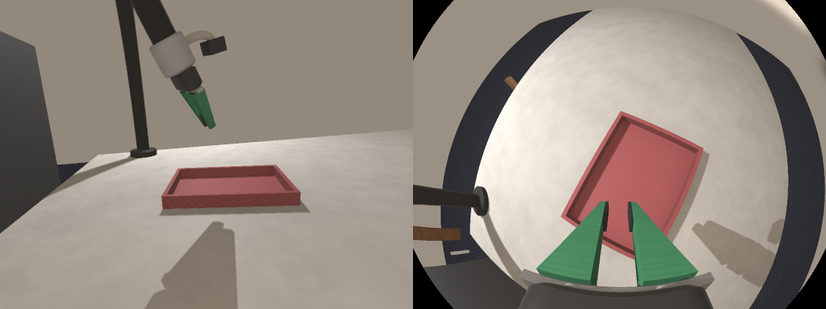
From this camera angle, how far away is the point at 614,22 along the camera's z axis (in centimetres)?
45.2

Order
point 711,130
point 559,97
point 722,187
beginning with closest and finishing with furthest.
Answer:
1. point 722,187
2. point 711,130
3. point 559,97

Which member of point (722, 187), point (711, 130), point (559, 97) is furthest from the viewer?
point (559, 97)

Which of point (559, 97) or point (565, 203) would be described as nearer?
point (565, 203)

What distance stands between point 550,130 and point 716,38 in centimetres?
76.0

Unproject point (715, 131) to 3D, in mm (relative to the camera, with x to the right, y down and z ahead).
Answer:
(208, -50, 255)

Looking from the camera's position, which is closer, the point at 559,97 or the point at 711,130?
the point at 711,130

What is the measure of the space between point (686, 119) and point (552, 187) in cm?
31.1

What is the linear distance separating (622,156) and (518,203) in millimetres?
262

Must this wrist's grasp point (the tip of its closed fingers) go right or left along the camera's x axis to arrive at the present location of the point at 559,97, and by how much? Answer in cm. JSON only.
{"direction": "left", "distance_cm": 15.4}

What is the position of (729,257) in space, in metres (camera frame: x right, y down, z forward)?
(0.229, 0.216, 0.172)

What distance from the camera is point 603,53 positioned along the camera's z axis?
0.365m

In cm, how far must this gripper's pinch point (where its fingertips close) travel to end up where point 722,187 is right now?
22.9

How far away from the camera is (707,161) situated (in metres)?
0.239

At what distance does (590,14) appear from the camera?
53.2 centimetres

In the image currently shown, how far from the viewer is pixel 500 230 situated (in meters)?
0.237

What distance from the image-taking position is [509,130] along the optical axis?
0.319 m

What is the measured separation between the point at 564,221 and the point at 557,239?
0.045m

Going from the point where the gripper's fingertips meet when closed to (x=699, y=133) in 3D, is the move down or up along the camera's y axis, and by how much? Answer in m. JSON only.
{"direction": "up", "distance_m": 0.089}

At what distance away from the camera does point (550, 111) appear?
31.5cm

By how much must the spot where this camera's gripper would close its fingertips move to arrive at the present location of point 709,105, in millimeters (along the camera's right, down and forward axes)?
(215, -161, 157)

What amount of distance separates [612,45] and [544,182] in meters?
0.458

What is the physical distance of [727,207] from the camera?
0.207 m

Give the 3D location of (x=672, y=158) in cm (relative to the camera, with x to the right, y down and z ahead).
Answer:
(9.6, 0.8, 24.6)

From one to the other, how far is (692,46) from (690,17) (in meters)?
0.432

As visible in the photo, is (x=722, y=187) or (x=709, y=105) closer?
(x=722, y=187)

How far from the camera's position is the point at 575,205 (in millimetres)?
240
